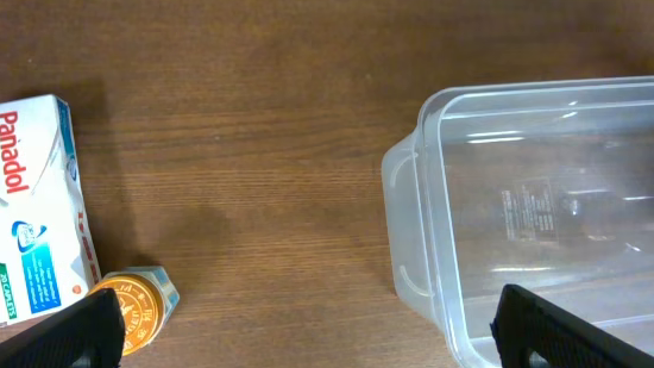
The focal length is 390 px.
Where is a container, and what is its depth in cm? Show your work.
Pixel: (140, 284)
Opposite edges: (123, 270), (156, 334)
Size in pixels = √((156 - 123)² + (334 - 270)²) = 72 px
Physical size ≈ 3.6 cm
Depth = focal length × physical size / size in pixels = 390 × 3.6 / 72 = 19.5 cm
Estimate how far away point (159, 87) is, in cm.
26.1
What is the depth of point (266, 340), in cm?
24.8
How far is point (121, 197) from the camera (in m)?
0.25
